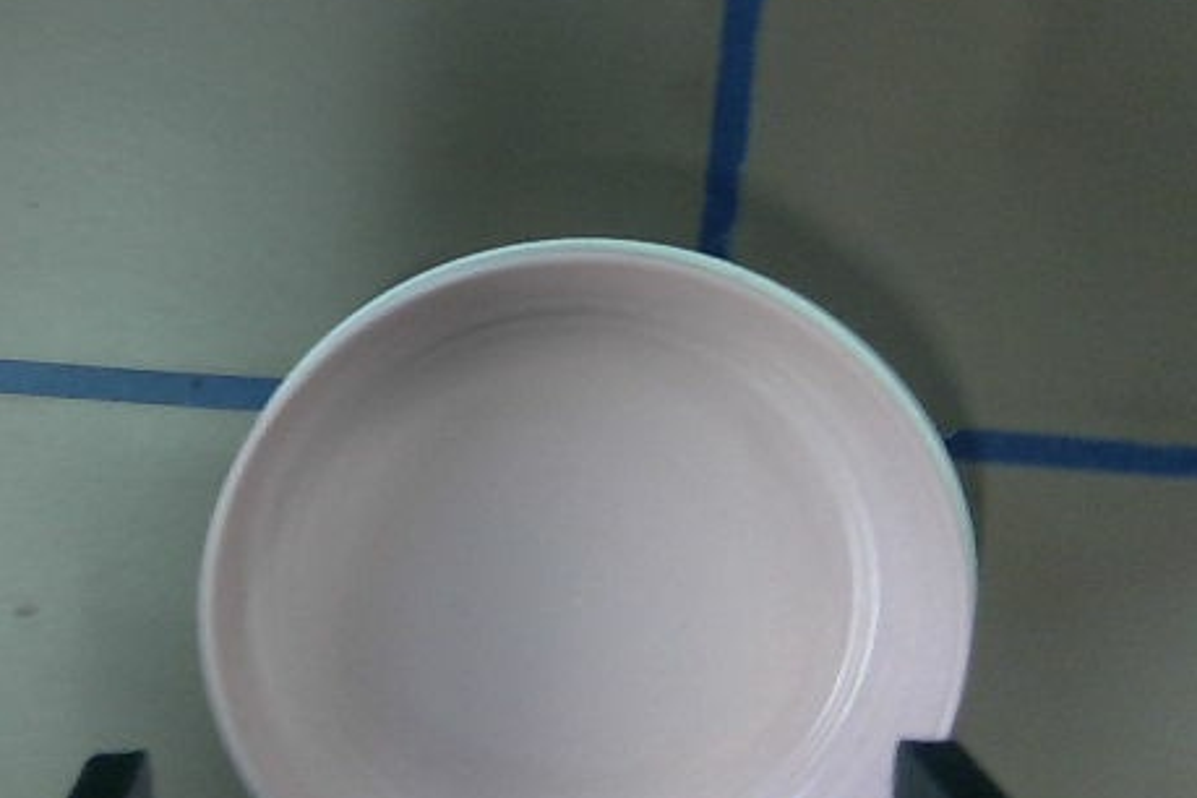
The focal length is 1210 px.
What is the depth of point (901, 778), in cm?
14.5
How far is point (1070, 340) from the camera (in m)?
0.33
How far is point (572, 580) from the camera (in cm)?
34.2
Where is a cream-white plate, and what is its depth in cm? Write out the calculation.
Location: (590, 572)
Endpoints: (202, 601), (971, 601)
Apparent size = 971 - 202 = 769 px
Actual size ~ 20.2 cm
Distance = focal length * actual size / apparent size = 1210 * 20.2 / 769 = 31.8 cm
